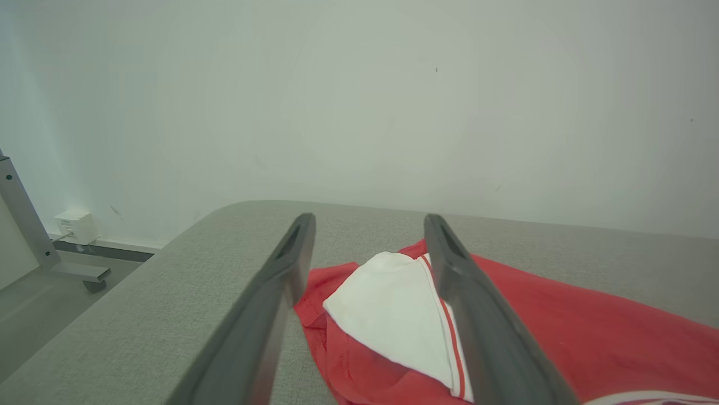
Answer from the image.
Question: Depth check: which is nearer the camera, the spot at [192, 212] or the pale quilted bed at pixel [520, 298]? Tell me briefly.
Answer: I can't find the pale quilted bed in this picture.

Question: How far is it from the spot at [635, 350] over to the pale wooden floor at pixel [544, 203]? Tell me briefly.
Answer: I don't see the pale wooden floor anywhere in the frame.

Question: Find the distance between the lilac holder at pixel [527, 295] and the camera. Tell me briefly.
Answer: I don't see the lilac holder anywhere in the frame.

